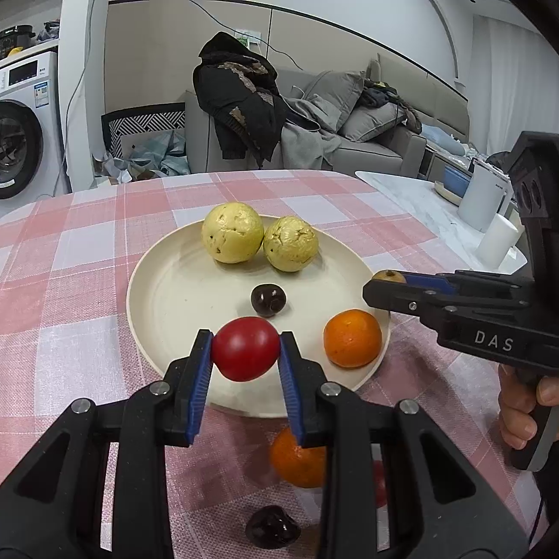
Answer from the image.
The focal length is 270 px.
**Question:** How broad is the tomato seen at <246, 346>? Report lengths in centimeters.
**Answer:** 3.0 centimeters

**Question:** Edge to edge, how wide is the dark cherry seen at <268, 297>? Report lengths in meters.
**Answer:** 0.025 meters

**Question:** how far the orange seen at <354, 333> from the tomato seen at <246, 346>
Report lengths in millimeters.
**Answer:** 82 millimeters

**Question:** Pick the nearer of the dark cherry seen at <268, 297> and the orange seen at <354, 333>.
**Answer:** the orange

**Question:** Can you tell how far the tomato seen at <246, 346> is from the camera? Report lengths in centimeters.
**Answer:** 10.5 centimeters

